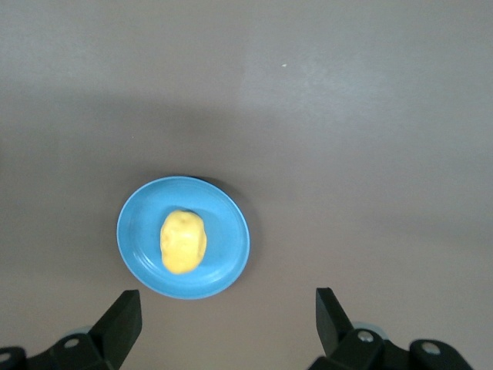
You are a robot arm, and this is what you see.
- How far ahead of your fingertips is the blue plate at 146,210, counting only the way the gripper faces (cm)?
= 28
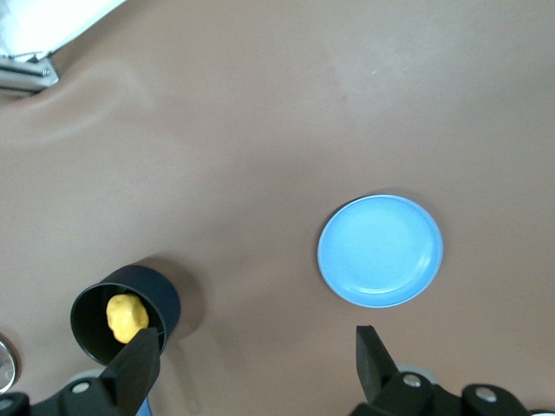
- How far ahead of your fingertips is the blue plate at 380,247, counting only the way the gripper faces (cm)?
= 40
